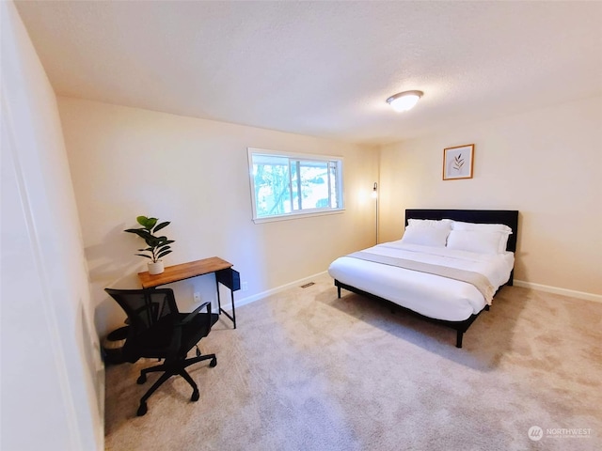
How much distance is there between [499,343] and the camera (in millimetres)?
2129

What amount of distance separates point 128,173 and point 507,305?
14.3ft

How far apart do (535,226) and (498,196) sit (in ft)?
1.85

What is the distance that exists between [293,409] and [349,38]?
2.39 meters

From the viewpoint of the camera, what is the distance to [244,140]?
300 cm

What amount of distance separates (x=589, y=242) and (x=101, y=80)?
201 inches

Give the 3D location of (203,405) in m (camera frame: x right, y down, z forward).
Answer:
(-0.67, 1.25, 1.65)

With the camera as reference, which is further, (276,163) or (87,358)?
(276,163)

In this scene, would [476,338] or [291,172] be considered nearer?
[476,338]

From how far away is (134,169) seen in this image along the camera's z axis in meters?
2.32

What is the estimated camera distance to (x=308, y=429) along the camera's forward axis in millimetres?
1452

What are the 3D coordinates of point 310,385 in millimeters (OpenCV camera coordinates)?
(74, 1200, 1780)

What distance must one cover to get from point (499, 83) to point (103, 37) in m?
2.98

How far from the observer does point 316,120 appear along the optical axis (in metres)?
2.92

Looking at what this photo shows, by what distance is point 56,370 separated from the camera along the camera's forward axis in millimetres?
940

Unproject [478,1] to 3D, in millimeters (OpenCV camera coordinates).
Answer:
(892, -1129, 1197)

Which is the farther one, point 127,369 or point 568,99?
point 568,99

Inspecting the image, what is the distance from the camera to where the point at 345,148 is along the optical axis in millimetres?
4164

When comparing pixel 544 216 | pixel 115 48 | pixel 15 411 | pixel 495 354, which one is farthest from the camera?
pixel 544 216

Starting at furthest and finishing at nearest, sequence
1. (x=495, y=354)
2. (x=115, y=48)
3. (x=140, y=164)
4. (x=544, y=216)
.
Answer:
(x=544, y=216) > (x=140, y=164) > (x=495, y=354) > (x=115, y=48)

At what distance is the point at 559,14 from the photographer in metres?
1.31

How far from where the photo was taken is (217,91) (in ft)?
6.70

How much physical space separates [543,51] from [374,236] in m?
3.63
